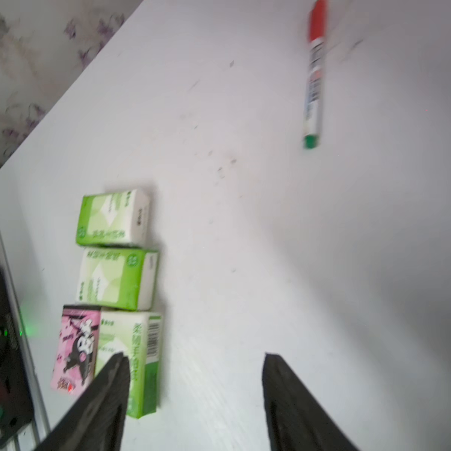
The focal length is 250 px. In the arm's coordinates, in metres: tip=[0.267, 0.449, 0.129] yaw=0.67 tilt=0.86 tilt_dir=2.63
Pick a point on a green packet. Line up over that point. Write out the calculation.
Green packet: pixel (117, 276)
Spot straight below the gripper: (250, 339)
Error right in the image: about -0.114 m
Error up in the image: about 0.048 m
Image right, in the arm's axes = (cos(yaw), sin(yaw)) = (cos(0.67), sin(0.67)) = (0.784, 0.621)
Image up, in the arm's axes = (-sin(yaw), cos(yaw)) = (-0.621, 0.784)
Move = error right * image right + error up * image up = -0.114 * (0.784, 0.621) + 0.048 * (-0.621, 0.784) = (-0.119, -0.033) m
Target = tip + move = (0.267, 0.449) + (-0.119, -0.033) = (0.148, 0.416) m
Length of the move = sqrt((-0.119)^2 + (-0.033)^2) = 0.123 m
Lined up already (within 0.02 m)? 0.123 >= 0.02, so no
